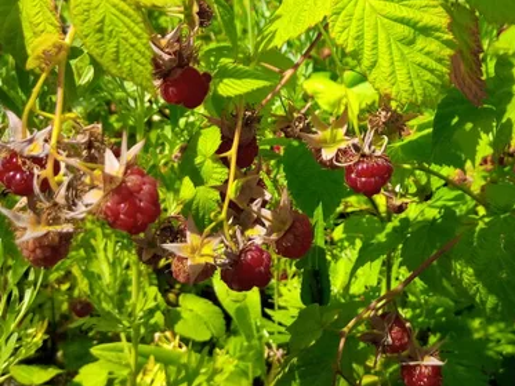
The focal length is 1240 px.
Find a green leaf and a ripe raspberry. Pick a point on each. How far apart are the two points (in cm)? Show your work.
Green leaf: at (395, 33), depth ≈ 39.2 cm
Ripe raspberry: at (133, 203), depth ≈ 35.8 cm
Offset in the image plane ≈ 9.3 cm
Depth offset = 39.2 - 35.8 = 3.4 cm
Total distance = √(offset in the image plane² + depth offset²) = √(9.3² + 3.4²) = 9.9 cm
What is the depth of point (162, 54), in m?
0.386
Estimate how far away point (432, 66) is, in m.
0.387
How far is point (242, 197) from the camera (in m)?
0.399
